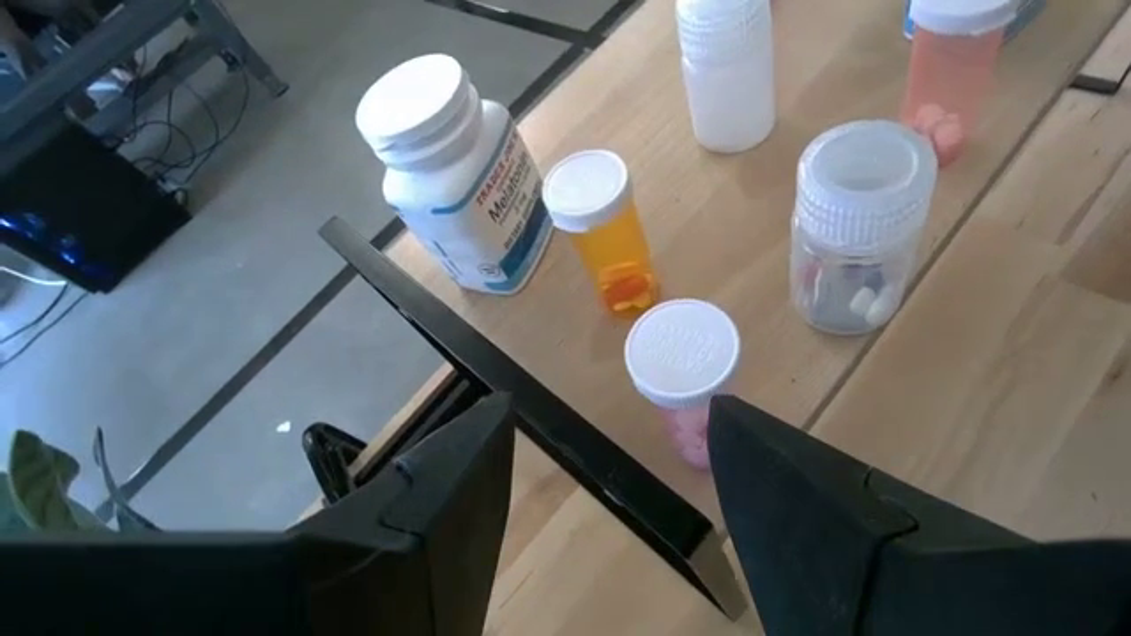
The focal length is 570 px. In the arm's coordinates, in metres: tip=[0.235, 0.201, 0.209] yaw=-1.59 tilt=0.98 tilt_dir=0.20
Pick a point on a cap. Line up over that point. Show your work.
Cap: at (681, 345)
Where the gripper would land: (665, 490)
Gap right in the image ≈ 0.012 m
Gap up in the image ≈ 0.024 m
Image right, in the arm's axes = (cos(yaw), sin(yaw)) = (cos(-1.59), sin(-1.59)) = (-0.019, -1.000)
Image up, in the arm's axes = (-sin(yaw), cos(yaw)) = (1.000, -0.019)
Move = gap right · image right + gap up · image up = 0.012 · (-0.019, -1.000) + 0.024 · (1.000, -0.019) = (0.024, -0.012) m
Goal = tip + move = (0.235, 0.201) + (0.024, -0.012) = (0.259, 0.189) m
Length of the move = √(0.024² + (-0.012)²) = 0.027 m
Lined up already (within 0.02 m)? 0.027 ≥ 0.02, so no
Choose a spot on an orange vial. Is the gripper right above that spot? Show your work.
Orange vial: at (587, 188)
Where the gripper would land: (665, 490)
Gap right in the image ≈ -0.009 m
Gap up in the image ≈ 0.081 m
Image right, in the arm's axes = (cos(yaw), sin(yaw)) = (cos(-1.59), sin(-1.59)) = (-0.019, -1.000)
Image up, in the arm's axes = (-sin(yaw), cos(yaw)) = (1.000, -0.019)
Move = gap right · image right + gap up · image up = -0.009 · (-0.019, -1.000) + 0.081 · (1.000, -0.019) = (0.081, 0.007) m
Goal = tip + move = (0.235, 0.201) + (0.081, 0.007) = (0.316, 0.208) m
Length of the move = √(0.081² + 0.007²) = 0.081 m
Lined up (within 0.02 m)? 0.081 ≥ 0.02, so no
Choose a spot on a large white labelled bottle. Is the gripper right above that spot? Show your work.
Large white labelled bottle: at (462, 184)
Where the gripper would land: (665, 490)
Gap right in the image ≈ -0.053 m
Gap up in the image ≈ 0.099 m
Image right, in the arm's axes = (cos(yaw), sin(yaw)) = (cos(-1.59), sin(-1.59)) = (-0.019, -1.000)
Image up, in the arm's axes = (-sin(yaw), cos(yaw)) = (1.000, -0.019)
Move = gap right · image right + gap up · image up = -0.053 · (-0.019, -1.000) + 0.099 · (1.000, -0.019) = (0.100, 0.051) m
Goal = tip + move = (0.235, 0.201) + (0.100, 0.051) = (0.335, 0.252) m
Length of the move = √(0.100² + 0.051²) = 0.112 m
Lined up (within 0.02 m)? 0.112 ≥ 0.02, so no
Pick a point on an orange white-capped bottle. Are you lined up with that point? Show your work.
Orange white-capped bottle: at (960, 25)
Where the gripper would land: (665, 490)
Gap right in the image ≈ 0.104 m
Gap up in the image ≈ 0.118 m
Image right, in the arm's axes = (cos(yaw), sin(yaw)) = (cos(-1.59), sin(-1.59)) = (-0.019, -1.000)
Image up, in the arm's axes = (-sin(yaw), cos(yaw)) = (1.000, -0.019)
Move = gap right · image right + gap up · image up = 0.104 · (-0.019, -1.000) + 0.118 · (1.000, -0.019) = (0.116, -0.106) m
Goal = tip + move = (0.235, 0.201) + (0.116, -0.106) = (0.351, 0.095) m
Length of the move = √(0.116² + (-0.106)²) = 0.157 m
Lined up (within 0.02 m)? 0.157 ≥ 0.02, so no
